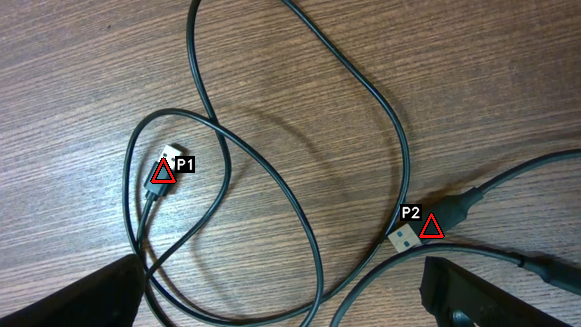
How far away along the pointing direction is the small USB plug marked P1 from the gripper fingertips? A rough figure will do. About 9 centimeters.
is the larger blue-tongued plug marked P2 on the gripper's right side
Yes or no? Yes.
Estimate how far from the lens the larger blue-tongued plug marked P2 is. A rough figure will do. About 15 centimeters.
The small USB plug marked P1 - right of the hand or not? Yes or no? No.
